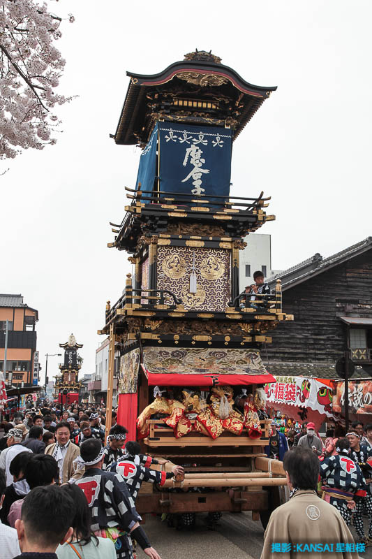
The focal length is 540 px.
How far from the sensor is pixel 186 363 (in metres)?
13.2

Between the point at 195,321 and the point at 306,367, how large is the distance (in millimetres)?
14287

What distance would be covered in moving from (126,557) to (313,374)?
2117 centimetres

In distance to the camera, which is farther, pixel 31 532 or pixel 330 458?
pixel 330 458

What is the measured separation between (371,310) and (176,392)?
60.1 feet

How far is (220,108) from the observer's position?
52.5ft

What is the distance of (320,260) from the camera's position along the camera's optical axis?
107 feet

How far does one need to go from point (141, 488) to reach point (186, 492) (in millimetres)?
948

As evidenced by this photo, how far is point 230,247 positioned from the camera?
15.1m

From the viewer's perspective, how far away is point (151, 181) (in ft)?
52.1

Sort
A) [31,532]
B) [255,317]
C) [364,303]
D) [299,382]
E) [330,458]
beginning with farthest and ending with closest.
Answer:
[364,303] > [299,382] > [255,317] > [330,458] > [31,532]

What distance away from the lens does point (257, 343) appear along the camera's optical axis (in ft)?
45.7

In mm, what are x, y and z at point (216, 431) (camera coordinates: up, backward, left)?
(-3251, -11547, -643)

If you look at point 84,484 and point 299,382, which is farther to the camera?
point 299,382

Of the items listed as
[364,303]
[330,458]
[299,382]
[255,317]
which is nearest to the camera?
[330,458]

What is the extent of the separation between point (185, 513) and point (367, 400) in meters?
7.27

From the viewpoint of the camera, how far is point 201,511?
33.1ft

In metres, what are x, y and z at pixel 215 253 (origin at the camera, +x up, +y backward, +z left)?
(0.73, -15.00, -0.82)

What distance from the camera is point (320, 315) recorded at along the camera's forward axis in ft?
90.0

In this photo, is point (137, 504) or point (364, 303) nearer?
point (137, 504)

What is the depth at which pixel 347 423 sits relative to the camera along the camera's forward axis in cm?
1362

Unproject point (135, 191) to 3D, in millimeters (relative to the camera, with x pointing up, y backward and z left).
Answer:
(2331, -14352, 1356)

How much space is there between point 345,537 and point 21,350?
65.3 metres
